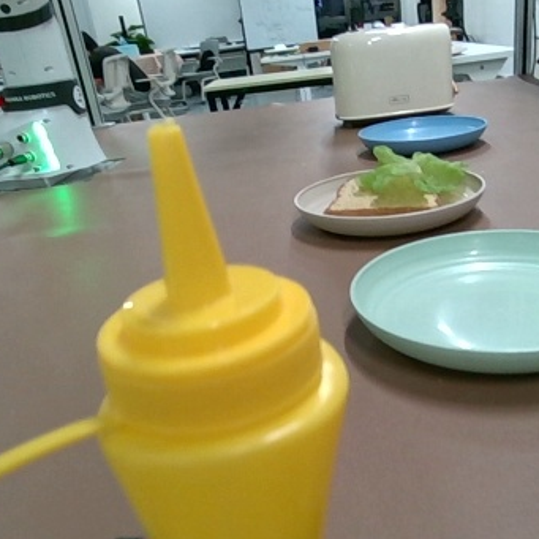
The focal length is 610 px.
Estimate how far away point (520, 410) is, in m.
0.317
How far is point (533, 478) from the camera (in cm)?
27.1
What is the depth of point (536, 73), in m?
1.664
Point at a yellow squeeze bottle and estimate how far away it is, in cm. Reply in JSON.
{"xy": [222, 413], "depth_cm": 9.3}
